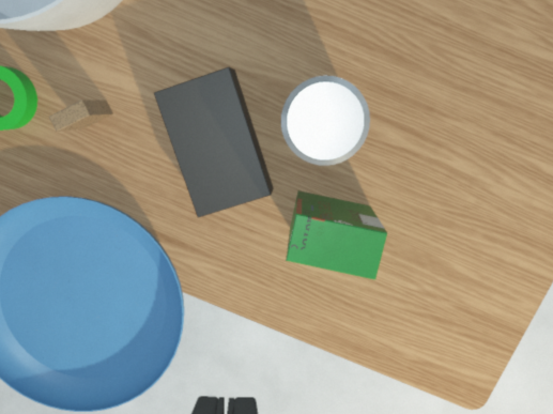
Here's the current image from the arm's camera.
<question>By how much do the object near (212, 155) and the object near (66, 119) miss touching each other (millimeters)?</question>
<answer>about 48 millimeters</answer>
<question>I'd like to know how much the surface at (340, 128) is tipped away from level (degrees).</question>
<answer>about 0 degrees</answer>
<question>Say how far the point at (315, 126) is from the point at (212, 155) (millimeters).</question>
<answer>about 127 millimeters</answer>
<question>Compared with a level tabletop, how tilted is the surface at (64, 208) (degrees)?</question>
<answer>about 32 degrees</answer>
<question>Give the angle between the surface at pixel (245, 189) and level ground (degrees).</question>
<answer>about 0 degrees</answer>
